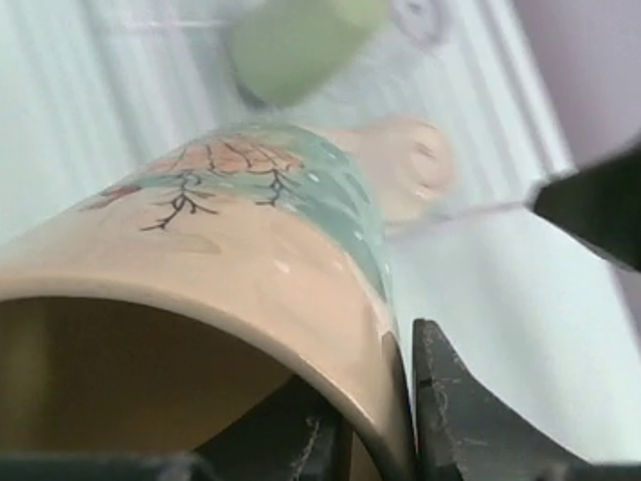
the camera and the spot at pixel <83, 429> less than 0.065m apart?
=> no
what's the real distance the spot at pixel <83, 429> to the spot at pixel <220, 0>
=> 0.47m
Say whether the spot at pixel <220, 0> is located less than 0.4m from the camera that shot this.
=> no
The spot at pixel <359, 132> is less than 0.2m from camera, true?
=> no
Let me know whether the spot at pixel <218, 276> is farther from the camera than 0.04m.
=> yes
How far back from the lens is the spot at pixel <247, 281>?
=> 0.10m
Estimate depth: the spot at pixel <569, 445>.
=> 0.67m
Find the real distance, not the image one, between the spot at pixel <247, 281> and the spot at pixel <569, 445>.
=> 0.65m
